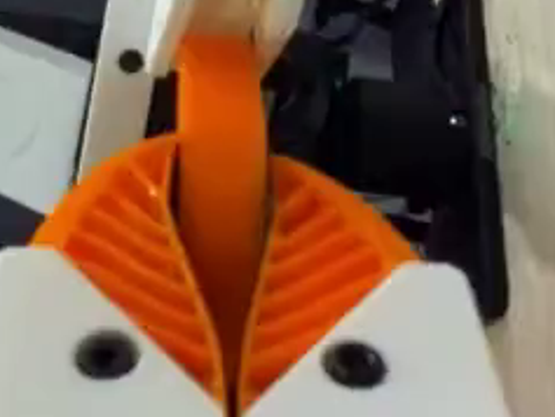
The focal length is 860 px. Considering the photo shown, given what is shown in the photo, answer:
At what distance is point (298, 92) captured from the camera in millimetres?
391

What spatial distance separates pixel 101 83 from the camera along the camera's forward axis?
0.263 meters

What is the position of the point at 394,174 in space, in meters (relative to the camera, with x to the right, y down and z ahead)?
(0.058, -0.018, 0.439)

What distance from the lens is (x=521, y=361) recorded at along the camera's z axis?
395mm

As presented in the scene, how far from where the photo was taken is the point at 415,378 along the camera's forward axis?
0.112 m

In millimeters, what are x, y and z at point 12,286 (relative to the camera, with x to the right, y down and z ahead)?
(-38, 11, 122)

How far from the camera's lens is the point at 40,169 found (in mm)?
295

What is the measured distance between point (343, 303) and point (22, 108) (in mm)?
199

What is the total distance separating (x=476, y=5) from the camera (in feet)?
1.531

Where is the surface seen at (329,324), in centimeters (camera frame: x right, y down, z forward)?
(0.7, 1.6, 12.5)

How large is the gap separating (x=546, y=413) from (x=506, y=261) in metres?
0.076

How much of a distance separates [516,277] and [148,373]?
319 mm

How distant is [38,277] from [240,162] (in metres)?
0.046

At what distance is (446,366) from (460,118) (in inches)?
13.54

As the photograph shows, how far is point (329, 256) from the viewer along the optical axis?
137 mm

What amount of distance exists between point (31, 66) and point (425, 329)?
21.1cm

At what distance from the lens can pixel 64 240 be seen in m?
0.133

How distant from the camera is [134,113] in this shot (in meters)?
0.266
